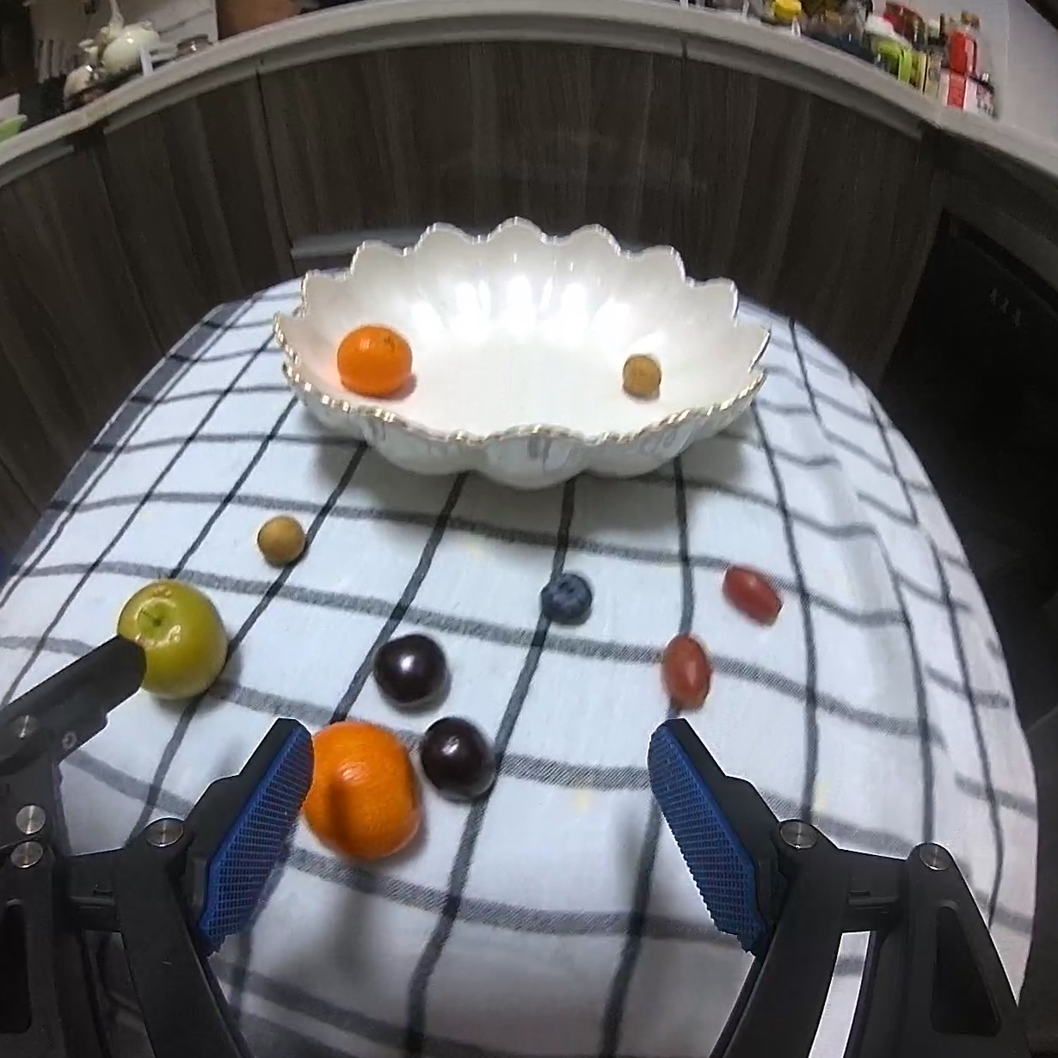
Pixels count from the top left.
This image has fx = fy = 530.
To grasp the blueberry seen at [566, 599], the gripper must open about 2 centimetres.
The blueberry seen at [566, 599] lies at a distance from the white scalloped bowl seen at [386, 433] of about 10 centimetres.
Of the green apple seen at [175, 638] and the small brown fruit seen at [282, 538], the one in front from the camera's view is the green apple.
